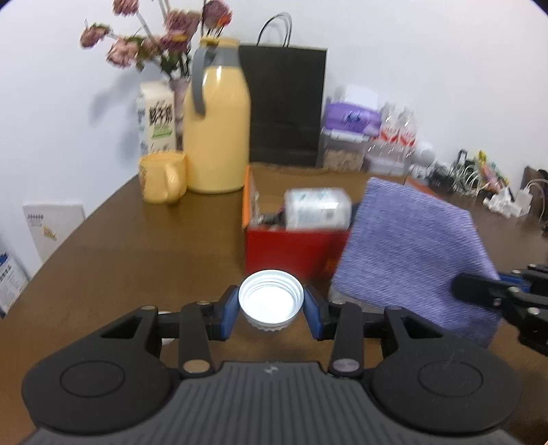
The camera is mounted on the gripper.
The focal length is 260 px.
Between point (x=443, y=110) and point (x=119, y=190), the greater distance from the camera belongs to point (x=443, y=110).
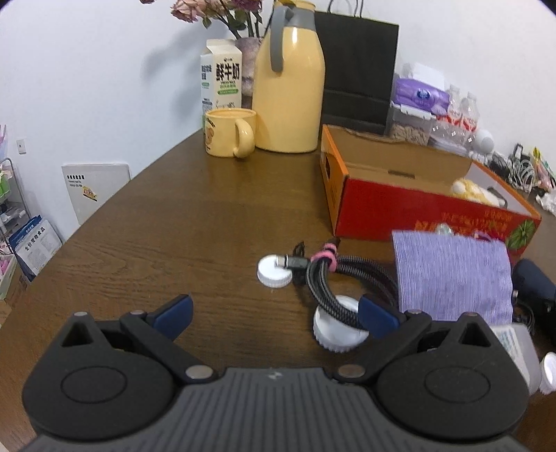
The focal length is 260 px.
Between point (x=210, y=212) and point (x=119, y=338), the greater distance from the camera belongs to point (x=210, y=212).
